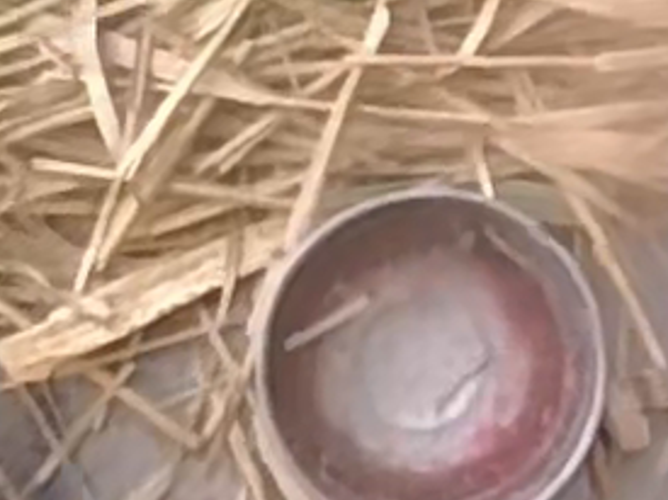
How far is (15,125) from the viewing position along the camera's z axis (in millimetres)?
776

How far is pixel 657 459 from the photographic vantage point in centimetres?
82.4

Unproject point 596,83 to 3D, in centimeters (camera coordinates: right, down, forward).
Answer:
(12.9, -8.2, 79.6)

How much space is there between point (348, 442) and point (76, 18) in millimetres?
244

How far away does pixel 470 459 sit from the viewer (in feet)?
2.665

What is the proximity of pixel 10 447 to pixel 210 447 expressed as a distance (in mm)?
103

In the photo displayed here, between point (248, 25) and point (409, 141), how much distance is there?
0.322ft

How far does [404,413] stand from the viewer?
0.810 m

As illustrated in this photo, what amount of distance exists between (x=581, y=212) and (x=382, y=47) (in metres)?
0.132

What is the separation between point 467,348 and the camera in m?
0.812

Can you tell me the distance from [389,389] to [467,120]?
5.50 inches

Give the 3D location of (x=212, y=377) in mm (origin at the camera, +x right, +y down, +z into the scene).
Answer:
(-62, 65, 827)

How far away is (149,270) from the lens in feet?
2.649

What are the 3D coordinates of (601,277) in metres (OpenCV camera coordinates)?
(0.134, 0.014, 0.814)

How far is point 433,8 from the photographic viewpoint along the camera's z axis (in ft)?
2.518

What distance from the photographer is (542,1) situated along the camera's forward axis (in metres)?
0.770

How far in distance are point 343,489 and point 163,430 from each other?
10.1 cm

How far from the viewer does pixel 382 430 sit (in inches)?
31.86
